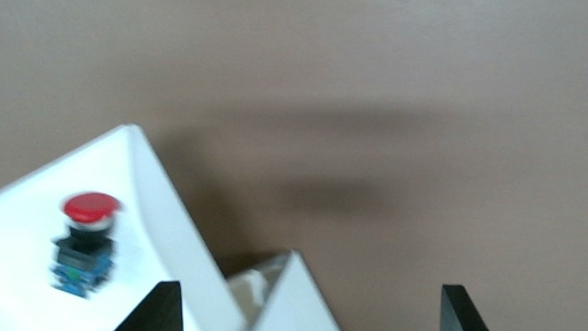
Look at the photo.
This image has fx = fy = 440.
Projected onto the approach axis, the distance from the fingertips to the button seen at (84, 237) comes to 187 mm.
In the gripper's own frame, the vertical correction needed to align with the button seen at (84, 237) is 45 mm down.
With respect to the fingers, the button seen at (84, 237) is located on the left.
